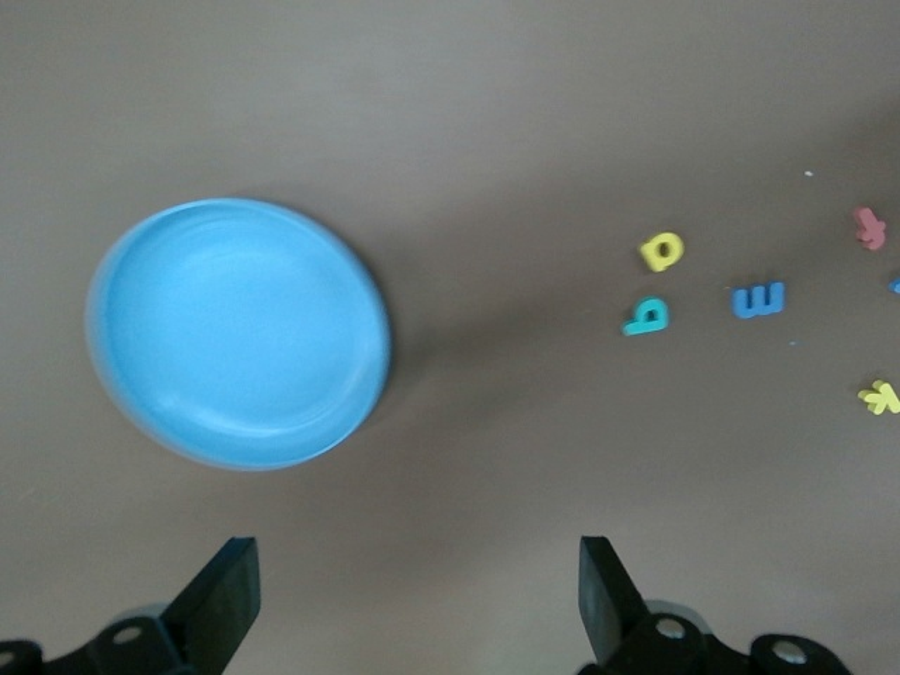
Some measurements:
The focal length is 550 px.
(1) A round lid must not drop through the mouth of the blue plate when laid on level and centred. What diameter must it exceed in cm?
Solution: 18.9
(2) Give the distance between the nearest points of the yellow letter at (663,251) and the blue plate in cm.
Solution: 18.6
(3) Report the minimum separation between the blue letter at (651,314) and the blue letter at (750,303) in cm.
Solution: 4.9
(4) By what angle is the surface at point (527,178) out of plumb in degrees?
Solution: 90
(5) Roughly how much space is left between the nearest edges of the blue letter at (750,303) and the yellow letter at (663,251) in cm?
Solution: 5.2
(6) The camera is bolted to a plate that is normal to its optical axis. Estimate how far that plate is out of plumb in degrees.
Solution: 71
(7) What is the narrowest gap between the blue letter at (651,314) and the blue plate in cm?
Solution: 17.4
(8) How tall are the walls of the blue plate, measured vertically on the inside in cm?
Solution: 2.0
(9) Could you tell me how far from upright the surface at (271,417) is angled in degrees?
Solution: 79
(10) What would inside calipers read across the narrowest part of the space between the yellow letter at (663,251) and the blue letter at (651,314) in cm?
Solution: 1.9
